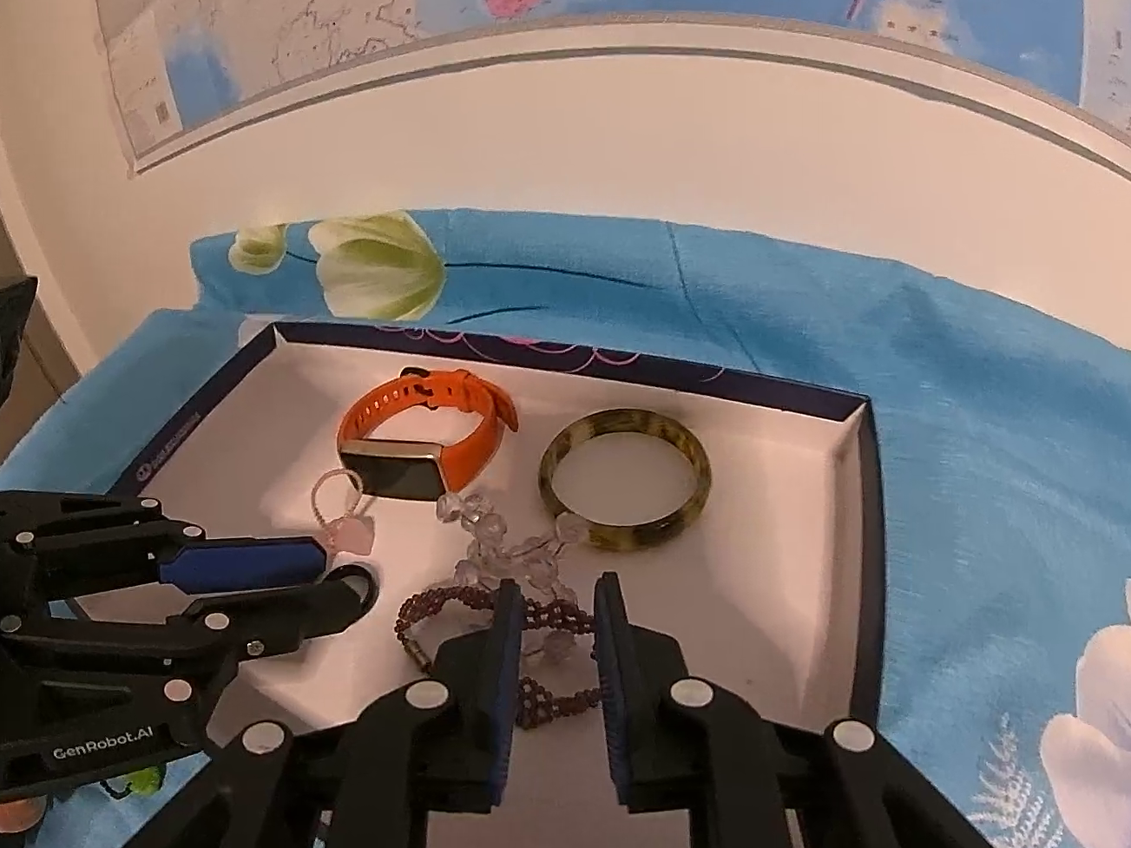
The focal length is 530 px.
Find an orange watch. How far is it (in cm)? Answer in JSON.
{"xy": [394, 468], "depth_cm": 18.8}
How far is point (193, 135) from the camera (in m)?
0.331
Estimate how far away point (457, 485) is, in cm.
19.6
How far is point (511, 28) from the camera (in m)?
0.205
